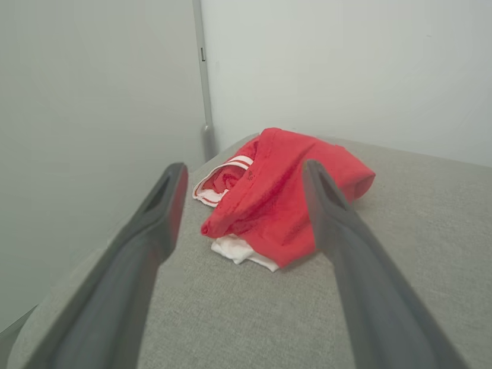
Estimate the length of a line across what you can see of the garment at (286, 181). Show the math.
Actual size ≈ 15.7 cm
Edge pixels: (222, 254), (323, 141)
Apparent size = √((323 − 222)² + (254 − 141)²) = 152 px
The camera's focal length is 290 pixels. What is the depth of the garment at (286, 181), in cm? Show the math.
Depth = focal length × actual size / apparent size = 290 × 15.7 / 152 = 30.0 cm
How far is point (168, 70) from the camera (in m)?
0.718
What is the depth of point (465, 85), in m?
0.561
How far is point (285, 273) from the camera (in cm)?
26.9
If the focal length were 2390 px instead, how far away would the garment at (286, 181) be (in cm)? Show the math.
Depth = focal length × actual size / apparent size = 2390 × 15.7 / 152 = 246.9 cm
